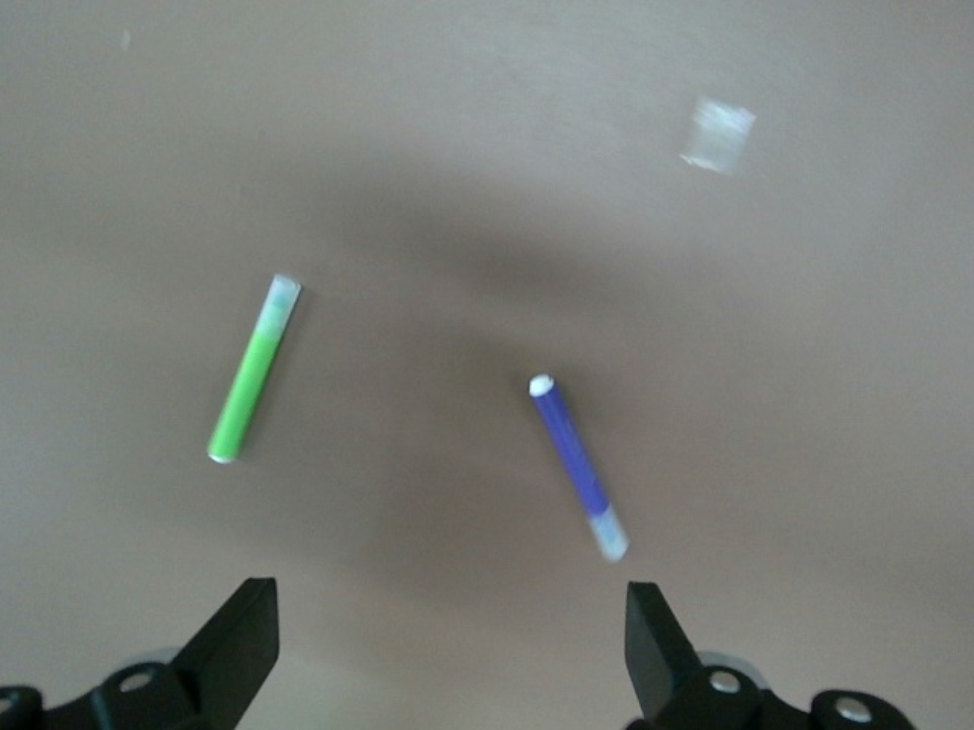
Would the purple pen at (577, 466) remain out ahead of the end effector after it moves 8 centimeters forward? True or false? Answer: True
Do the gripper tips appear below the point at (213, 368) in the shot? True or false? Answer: True
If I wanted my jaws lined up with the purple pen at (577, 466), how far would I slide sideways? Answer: Right 6.2 centimeters
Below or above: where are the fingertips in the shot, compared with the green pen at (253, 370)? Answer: Below
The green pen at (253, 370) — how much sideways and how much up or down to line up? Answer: Left 13.6 centimeters, up 4.6 centimeters
